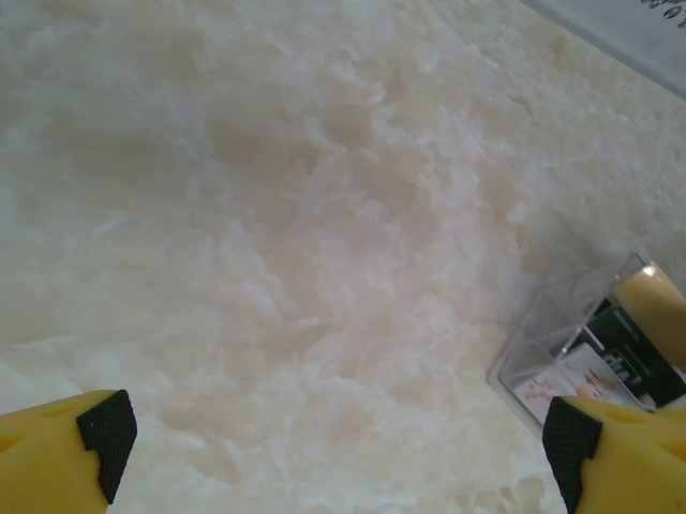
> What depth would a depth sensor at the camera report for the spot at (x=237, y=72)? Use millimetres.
262
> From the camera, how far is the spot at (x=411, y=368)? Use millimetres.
266
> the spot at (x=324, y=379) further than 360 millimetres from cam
No.
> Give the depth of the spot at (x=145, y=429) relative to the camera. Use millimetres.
201
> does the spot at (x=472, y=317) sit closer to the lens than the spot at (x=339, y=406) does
No.
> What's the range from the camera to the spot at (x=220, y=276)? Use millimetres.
231
